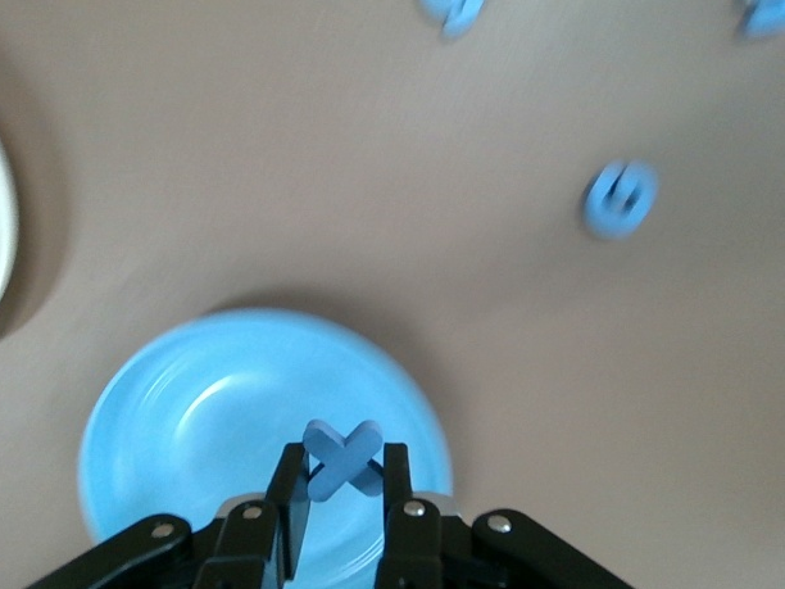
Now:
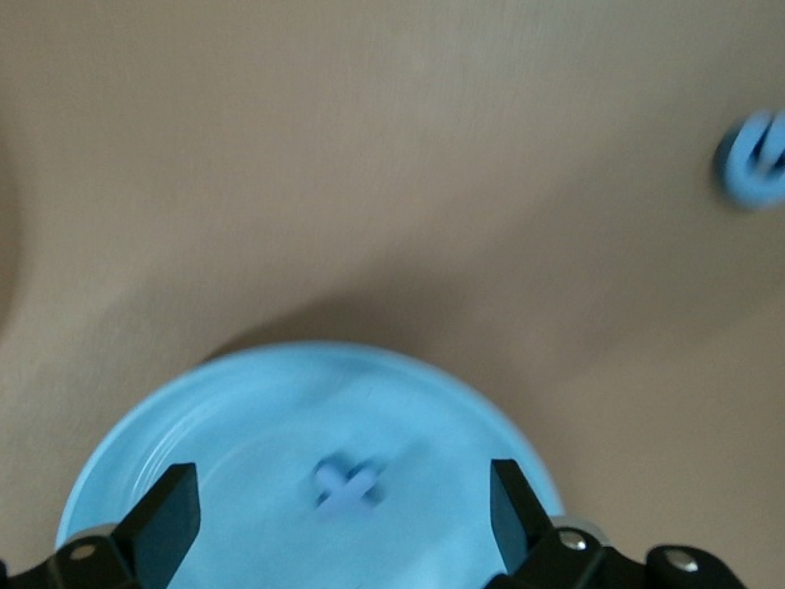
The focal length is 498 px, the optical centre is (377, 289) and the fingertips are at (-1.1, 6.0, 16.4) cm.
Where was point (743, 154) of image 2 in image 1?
[600, 194]
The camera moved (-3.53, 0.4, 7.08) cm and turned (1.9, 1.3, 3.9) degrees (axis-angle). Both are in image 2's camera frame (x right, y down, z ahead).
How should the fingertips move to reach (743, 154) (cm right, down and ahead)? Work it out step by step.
Match in image 1: (600, 194)
Lens distortion: small
With the camera's turn undone = (600, 194) rotated by (-1.9, -1.3, -3.9) degrees = (579, 198)
Shift in x = 579 - 743 = -164 px
Pixels from centre = 579 - 377 = 202 px
Depth = (focal length * move right - pixels from centre * move ahead) / shift = (498 * (-3.53) - 202 * 7.08) / (-164) = (-1757.94 - 1430.16) / (-164) = -3188.1 / (-164) = 19.4 cm
Right of the camera ≈ 14.4 cm
Down from the camera ≈ -5.4 cm
Offset = (right, down, depth) - fingertips = (14.4, -5.4, 19.4) - (-1.1, 6.0, 16.4) = (15.5, -11.4, 3.0) cm
Is that point where the fingertips would close? no
